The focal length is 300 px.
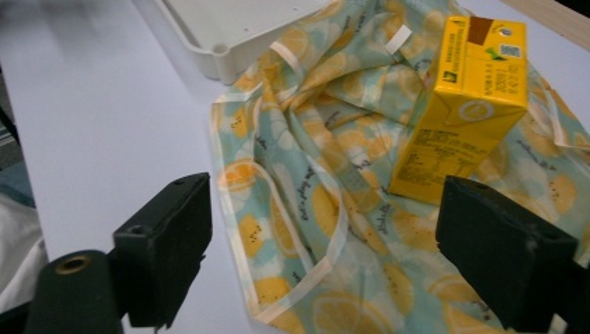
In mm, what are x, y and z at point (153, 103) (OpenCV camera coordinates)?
(-130, -60, 279)

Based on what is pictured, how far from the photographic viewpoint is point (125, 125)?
0.878 ft

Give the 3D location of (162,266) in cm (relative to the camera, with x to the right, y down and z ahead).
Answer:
(-3.0, 2.2, 6.8)

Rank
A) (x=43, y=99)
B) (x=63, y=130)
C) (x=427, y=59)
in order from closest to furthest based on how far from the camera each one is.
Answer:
(x=427, y=59) → (x=63, y=130) → (x=43, y=99)

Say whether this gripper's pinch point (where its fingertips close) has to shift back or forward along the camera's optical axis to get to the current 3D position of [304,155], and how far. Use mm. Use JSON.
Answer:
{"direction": "forward", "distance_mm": 66}

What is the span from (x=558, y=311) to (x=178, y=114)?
272 millimetres

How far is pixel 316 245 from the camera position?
0.162m

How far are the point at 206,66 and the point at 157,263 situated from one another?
241 mm

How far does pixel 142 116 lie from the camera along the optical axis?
272 mm

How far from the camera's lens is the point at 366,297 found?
14.2 cm

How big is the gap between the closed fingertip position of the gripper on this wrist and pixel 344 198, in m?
0.070

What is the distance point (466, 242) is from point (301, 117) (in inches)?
5.89

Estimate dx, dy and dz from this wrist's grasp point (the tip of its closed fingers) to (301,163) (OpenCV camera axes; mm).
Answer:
(-5, -11, 61)

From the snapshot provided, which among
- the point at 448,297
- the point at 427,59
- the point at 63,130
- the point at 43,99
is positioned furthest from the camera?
the point at 43,99

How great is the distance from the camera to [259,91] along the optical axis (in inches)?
9.58

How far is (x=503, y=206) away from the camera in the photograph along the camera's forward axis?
0.075m

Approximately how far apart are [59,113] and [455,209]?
0.334m

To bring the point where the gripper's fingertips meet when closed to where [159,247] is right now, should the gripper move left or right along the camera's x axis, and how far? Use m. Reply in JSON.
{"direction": "left", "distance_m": 0.038}

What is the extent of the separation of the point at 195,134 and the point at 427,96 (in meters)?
0.184

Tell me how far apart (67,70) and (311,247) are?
31.6cm

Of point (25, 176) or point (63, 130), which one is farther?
point (25, 176)

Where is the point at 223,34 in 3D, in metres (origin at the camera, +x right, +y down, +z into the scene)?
(-0.075, -0.142, 0.319)

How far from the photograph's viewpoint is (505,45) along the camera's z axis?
0.149 meters

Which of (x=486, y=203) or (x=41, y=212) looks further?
(x=41, y=212)

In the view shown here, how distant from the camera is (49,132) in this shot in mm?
268

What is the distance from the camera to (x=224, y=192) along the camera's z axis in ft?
0.728
